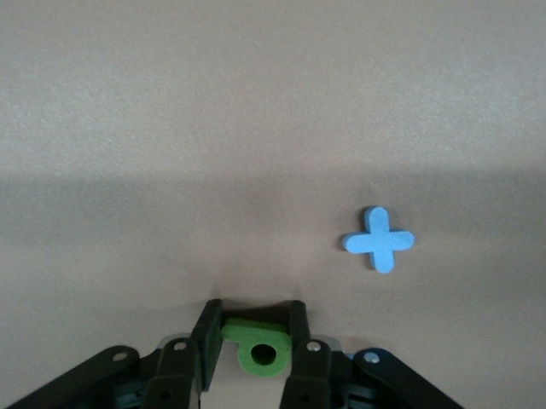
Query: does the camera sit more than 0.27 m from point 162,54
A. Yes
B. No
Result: B
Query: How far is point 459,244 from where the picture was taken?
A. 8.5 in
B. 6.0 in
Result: B
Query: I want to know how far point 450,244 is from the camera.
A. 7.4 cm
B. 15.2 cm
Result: B
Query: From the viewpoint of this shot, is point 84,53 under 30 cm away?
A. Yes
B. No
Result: A
